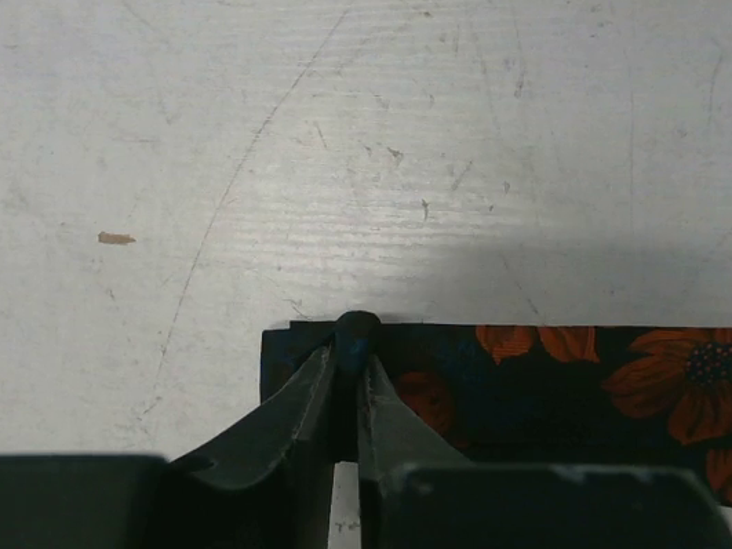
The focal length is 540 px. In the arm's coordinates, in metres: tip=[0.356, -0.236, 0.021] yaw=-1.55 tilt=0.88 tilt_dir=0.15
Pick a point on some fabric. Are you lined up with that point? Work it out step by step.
Fabric: at (709, 402)
Going straight down, the gripper lands at: (347, 363)
Offset right in the image ≈ 0.092 m
Offset up in the image ≈ -0.007 m
Image right, in the arm's axes = (cos(yaw), sin(yaw)) = (cos(-1.55), sin(-1.55)) = (0.021, -1.000)
Image up, in the arm's axes = (-sin(yaw), cos(yaw)) = (1.000, 0.021)
Move = offset right × image right + offset up × image up = 0.092 × (0.021, -1.000) + (-0.007) × (1.000, 0.021) = (-0.005, -0.092) m
Goal = tip + move = (0.356, -0.236) + (-0.005, -0.092) = (0.351, -0.328) m
Length of the move = √((-0.005)² + (-0.092)²) = 0.092 m
Lined up (within 0.02 m)? 0.092 ≥ 0.02, so no
